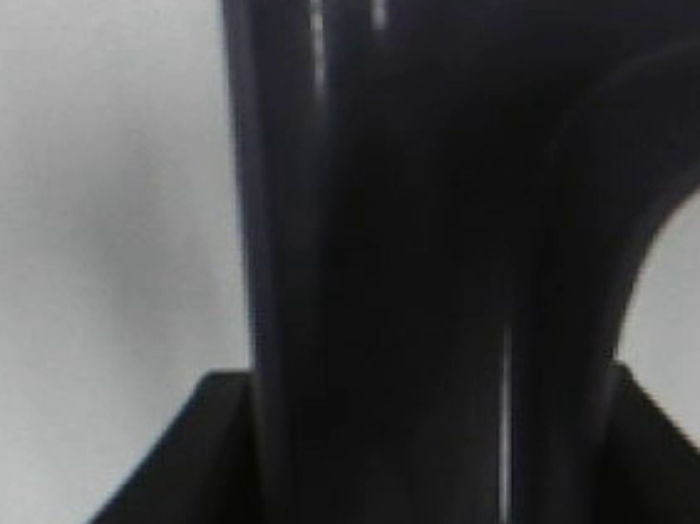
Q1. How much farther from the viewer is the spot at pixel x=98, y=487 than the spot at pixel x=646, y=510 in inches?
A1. 3.9 inches

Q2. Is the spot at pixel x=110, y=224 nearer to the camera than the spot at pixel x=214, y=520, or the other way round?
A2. the spot at pixel x=214, y=520

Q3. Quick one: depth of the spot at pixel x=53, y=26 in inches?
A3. 6.4 inches

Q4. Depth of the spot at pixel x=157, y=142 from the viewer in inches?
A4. 6.6 inches

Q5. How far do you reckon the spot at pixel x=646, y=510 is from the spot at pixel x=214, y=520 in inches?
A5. 1.3 inches

